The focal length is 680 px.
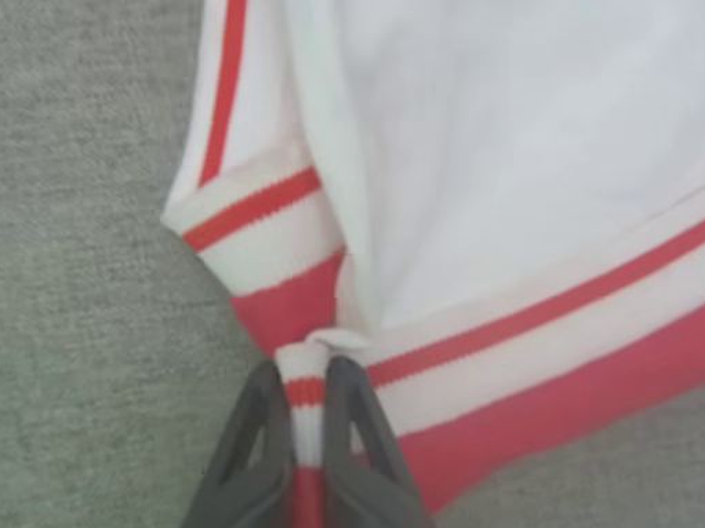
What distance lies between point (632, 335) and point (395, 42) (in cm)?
6.4

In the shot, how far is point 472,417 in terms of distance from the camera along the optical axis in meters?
0.112

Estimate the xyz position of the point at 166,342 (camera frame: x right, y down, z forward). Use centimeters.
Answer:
(-3.0, 1.3, 11.0)

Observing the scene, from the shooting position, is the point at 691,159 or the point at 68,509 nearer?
the point at 68,509

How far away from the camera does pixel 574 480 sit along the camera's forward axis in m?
0.119

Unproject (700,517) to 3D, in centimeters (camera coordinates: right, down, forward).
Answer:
(6.5, 4.7, 12.2)

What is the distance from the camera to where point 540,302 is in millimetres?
117

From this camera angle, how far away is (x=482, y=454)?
0.114 metres

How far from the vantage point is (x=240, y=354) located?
0.365 feet

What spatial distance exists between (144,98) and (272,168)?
0.026m

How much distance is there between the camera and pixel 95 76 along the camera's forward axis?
11.5 cm

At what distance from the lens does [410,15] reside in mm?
116

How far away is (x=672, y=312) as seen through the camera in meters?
0.118

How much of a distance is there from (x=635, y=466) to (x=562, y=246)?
4.3 cm

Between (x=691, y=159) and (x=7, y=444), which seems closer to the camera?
(x=7, y=444)

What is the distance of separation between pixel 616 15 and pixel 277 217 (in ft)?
0.237

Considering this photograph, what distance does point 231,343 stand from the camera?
111 millimetres

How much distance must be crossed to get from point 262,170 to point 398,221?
0.93 inches

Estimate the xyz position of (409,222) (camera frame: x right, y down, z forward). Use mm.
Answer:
(10, -7, 114)

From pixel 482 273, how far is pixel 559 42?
44 millimetres
